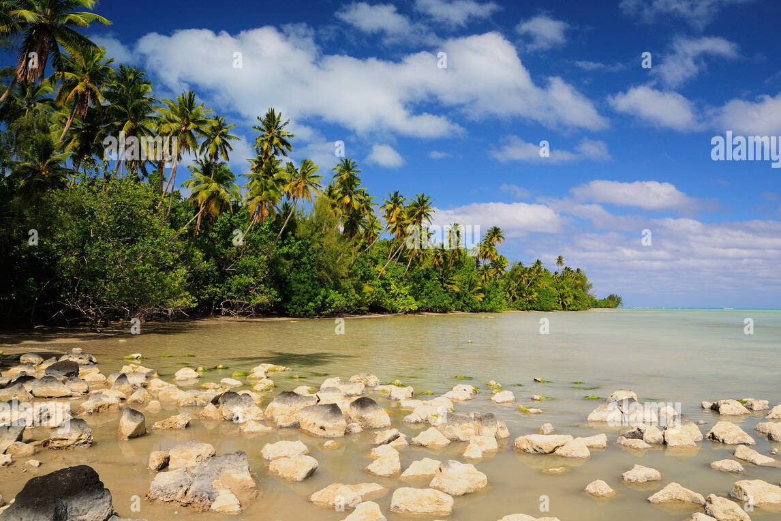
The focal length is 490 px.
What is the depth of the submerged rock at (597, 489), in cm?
576.6
